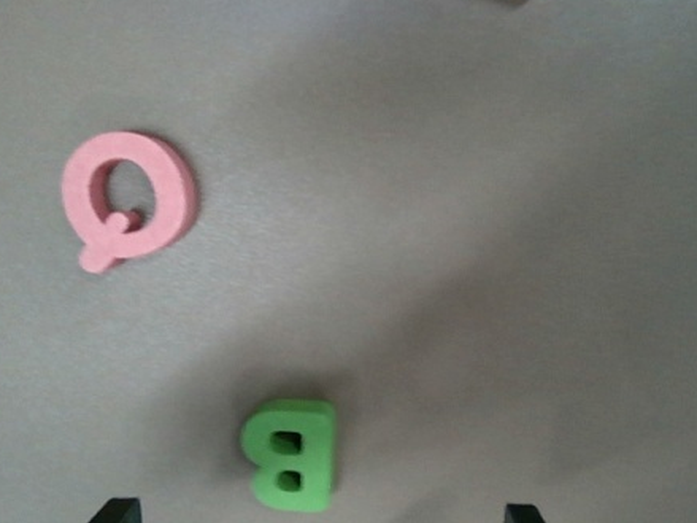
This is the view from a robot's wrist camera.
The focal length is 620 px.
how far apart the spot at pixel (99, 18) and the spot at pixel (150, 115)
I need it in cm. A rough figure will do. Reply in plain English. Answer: Roughly 3 centimeters in a straight line.
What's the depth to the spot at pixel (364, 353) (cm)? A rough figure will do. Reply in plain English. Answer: The camera is 17 centimeters from the spot at pixel (364, 353).
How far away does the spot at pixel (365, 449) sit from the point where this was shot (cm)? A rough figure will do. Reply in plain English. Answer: Depth: 17 centimeters.
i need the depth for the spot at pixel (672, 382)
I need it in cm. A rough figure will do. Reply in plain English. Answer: That's 16 centimeters.
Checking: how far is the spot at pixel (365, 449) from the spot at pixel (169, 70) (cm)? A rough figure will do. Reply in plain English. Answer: Roughly 12 centimeters.
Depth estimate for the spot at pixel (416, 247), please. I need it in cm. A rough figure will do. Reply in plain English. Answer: 16 centimeters from the camera.
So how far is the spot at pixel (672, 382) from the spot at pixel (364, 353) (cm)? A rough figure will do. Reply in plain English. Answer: About 9 centimeters.
